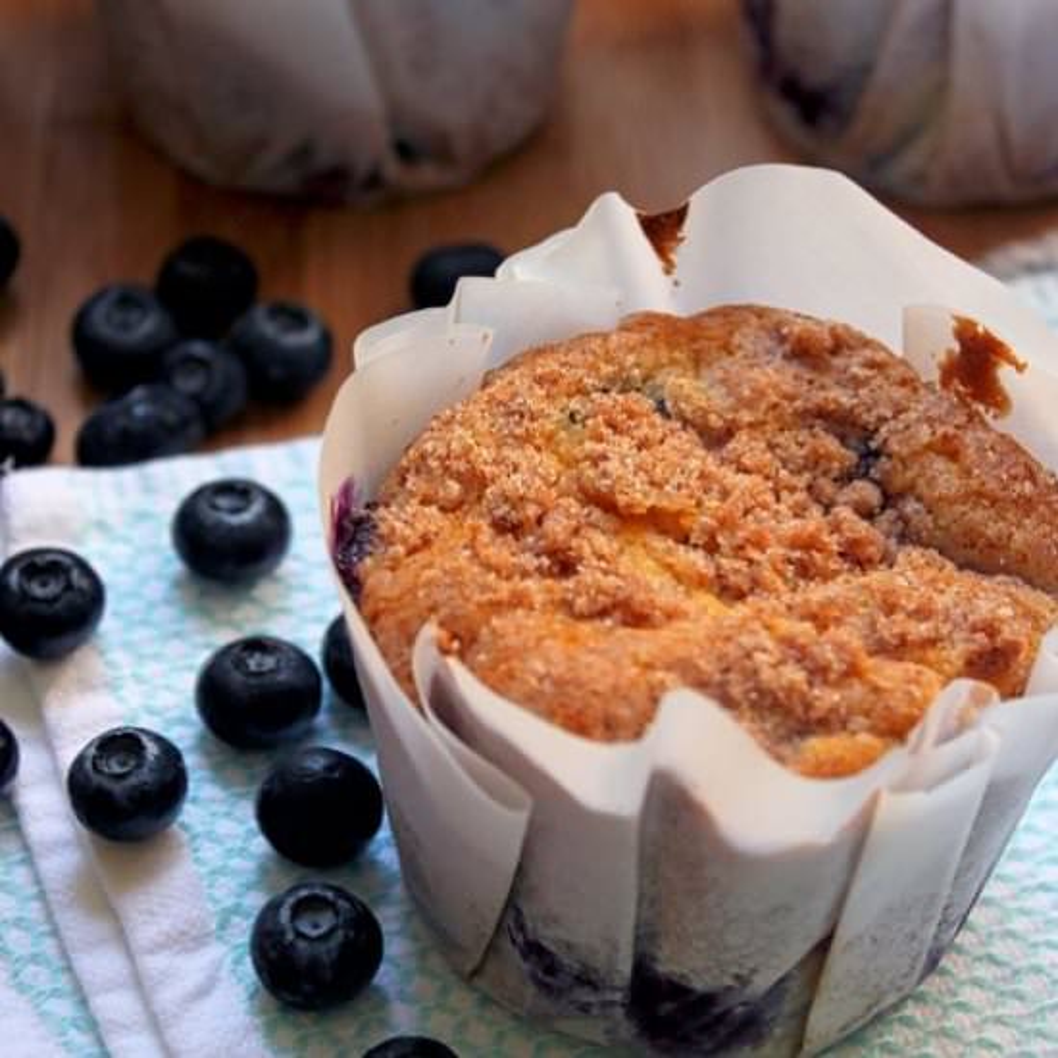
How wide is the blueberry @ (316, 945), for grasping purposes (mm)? ~15 millimeters
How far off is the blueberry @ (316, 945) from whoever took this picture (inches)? ~14.2 inches
